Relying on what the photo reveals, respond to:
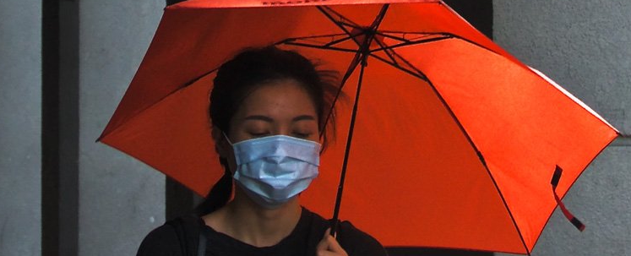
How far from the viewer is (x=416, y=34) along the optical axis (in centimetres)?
307

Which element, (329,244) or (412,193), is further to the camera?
(412,193)

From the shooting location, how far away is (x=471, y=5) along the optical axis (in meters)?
4.45

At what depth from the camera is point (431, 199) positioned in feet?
11.2

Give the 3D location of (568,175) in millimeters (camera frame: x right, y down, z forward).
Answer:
(558, 105, 3086)

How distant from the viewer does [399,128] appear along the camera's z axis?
3.36m

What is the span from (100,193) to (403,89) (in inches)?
134

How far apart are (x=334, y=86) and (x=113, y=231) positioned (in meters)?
3.47

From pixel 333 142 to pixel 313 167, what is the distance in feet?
1.73

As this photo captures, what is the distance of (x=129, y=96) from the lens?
3.36m

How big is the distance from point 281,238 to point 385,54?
1.77 ft

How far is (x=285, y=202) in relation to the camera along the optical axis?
9.66 ft

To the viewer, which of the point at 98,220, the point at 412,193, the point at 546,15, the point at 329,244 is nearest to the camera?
the point at 329,244

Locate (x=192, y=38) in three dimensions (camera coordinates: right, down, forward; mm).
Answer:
(-283, -205, 3194)

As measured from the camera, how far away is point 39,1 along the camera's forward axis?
841cm

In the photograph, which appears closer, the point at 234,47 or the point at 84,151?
the point at 234,47

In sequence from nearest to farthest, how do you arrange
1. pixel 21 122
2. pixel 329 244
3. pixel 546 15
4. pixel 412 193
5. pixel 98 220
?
1. pixel 329 244
2. pixel 412 193
3. pixel 546 15
4. pixel 98 220
5. pixel 21 122

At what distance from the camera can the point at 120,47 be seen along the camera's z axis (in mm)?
6478

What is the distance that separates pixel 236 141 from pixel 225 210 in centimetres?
16

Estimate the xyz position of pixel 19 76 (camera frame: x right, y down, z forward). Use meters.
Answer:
(-1.79, -0.31, 8.40)

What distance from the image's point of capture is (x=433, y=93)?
3.25m

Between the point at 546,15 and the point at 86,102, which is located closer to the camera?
the point at 546,15

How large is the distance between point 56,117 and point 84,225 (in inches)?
22.1
